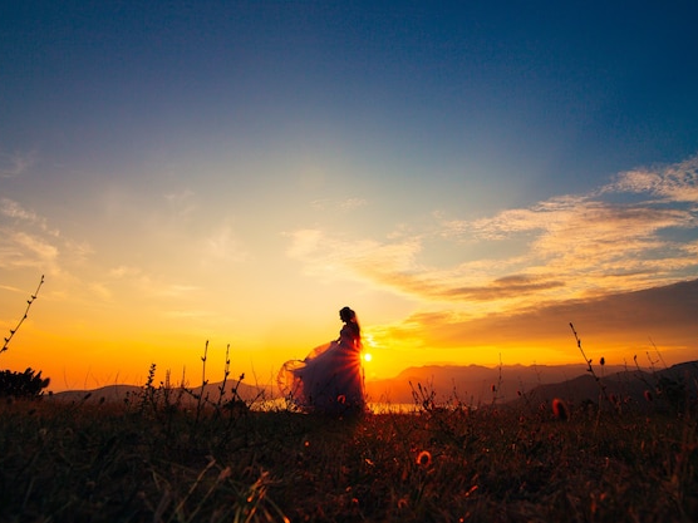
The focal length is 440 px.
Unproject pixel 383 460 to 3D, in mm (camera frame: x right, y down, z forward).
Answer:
(326, 1912, 4174)

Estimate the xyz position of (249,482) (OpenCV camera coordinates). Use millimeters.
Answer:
(-699, 1552, 3035)

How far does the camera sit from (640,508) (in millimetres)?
2526

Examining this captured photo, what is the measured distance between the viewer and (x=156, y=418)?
5480 mm

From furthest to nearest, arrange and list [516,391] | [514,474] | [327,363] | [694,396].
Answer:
[327,363] → [516,391] → [694,396] → [514,474]

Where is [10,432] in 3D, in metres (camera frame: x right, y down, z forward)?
(-3.03, 1.54, 3.82)

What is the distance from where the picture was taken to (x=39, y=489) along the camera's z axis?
2444 mm

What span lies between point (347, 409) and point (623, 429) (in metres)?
5.73

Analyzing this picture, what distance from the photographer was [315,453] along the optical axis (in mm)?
4378

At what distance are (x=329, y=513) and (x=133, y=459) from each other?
1.55 metres

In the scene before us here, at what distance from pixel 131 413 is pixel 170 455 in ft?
9.80

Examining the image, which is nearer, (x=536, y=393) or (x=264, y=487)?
(x=264, y=487)

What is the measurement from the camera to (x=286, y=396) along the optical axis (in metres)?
7.56

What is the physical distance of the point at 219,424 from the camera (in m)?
5.05

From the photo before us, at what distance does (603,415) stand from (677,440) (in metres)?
4.45

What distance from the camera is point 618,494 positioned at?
272 cm

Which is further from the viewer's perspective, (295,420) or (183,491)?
(295,420)

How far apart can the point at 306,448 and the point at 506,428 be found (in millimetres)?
3305

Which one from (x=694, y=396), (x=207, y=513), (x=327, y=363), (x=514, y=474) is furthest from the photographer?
(x=327, y=363)

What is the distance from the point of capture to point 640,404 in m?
9.36

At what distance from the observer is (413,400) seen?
7682 millimetres

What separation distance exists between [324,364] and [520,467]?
23.7 feet

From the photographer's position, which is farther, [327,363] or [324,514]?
[327,363]
